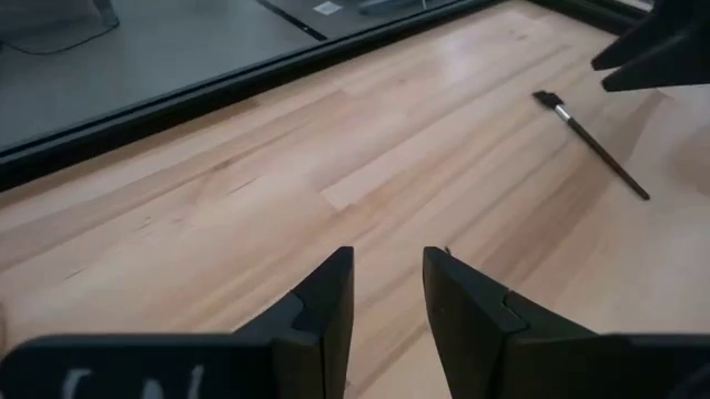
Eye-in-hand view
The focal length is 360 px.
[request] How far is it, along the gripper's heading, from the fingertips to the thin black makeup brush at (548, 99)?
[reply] 29.4 centimetres ahead.
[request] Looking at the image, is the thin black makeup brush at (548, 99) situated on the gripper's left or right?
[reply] The answer is right.
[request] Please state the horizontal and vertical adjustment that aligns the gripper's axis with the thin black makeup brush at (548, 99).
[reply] It's 18.9 centimetres to the right and 3.0 centimetres up.
